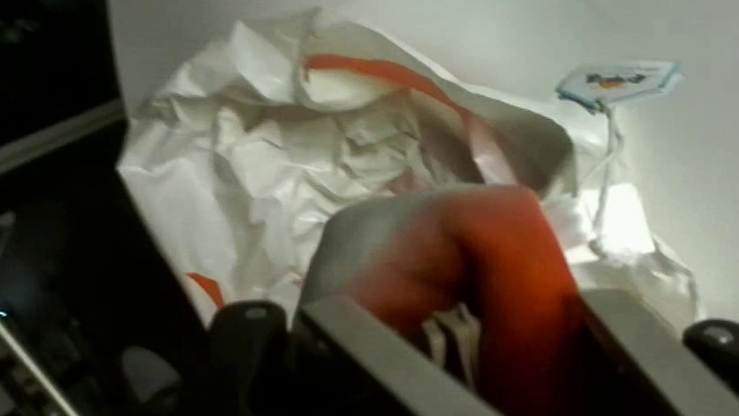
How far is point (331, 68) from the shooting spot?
40.6 cm

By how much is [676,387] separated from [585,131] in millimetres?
277

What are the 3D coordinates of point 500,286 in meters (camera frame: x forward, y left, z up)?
(0.129, -0.026, -0.016)

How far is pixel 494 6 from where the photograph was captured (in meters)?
0.369

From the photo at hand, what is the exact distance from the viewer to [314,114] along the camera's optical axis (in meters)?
0.436

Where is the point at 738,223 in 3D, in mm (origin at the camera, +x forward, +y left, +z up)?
(344, -199, -8)

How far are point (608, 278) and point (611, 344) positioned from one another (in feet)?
0.787

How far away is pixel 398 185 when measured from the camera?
43.4cm

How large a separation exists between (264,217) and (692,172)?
0.857 feet

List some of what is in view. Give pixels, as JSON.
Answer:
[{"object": "small paper tag", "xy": [619, 83]}, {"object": "toy", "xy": [512, 260]}]

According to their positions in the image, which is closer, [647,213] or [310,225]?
[647,213]

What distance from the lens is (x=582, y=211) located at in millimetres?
349

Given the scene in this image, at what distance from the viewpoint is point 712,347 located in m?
0.118

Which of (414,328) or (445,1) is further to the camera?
(445,1)

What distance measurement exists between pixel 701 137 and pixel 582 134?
0.198 feet

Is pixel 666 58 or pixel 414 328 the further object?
pixel 666 58

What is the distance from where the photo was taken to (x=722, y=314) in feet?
1.219

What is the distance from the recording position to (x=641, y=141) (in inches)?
14.01
